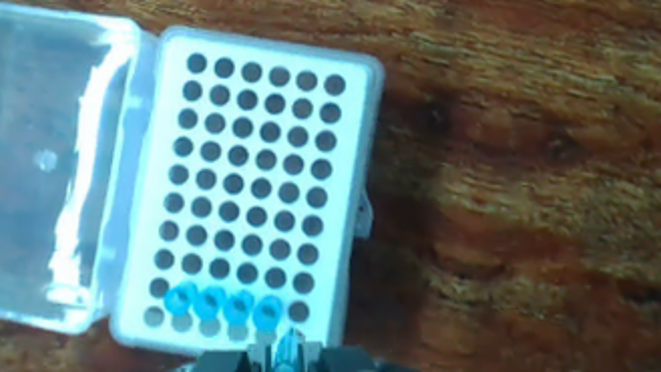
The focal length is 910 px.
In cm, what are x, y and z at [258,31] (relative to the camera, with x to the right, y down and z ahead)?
(-3.1, -6.7, 38.8)

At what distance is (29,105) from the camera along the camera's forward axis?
0.39 m

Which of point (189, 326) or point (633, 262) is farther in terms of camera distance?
point (633, 262)

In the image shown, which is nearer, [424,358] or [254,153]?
[254,153]

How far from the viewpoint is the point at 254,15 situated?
0.39 metres

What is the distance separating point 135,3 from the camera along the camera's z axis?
1.275 ft

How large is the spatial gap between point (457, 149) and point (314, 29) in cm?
8.0

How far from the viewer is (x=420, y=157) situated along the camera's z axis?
0.39 metres

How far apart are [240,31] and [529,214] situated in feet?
0.48

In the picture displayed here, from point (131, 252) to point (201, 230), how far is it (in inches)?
1.08

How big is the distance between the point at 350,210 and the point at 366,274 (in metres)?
0.06

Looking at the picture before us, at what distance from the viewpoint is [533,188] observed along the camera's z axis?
0.39 meters

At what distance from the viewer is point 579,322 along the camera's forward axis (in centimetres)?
39.2

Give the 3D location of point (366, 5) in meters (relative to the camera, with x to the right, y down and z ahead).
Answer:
(0.016, -0.078, 0.388)

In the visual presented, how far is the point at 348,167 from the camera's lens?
333 mm

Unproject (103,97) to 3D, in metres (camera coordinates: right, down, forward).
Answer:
(-0.098, -0.038, 0.388)

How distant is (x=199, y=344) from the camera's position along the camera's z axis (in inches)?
13.25

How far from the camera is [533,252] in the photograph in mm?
391

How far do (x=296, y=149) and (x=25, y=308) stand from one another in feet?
0.48

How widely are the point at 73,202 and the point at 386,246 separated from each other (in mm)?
136
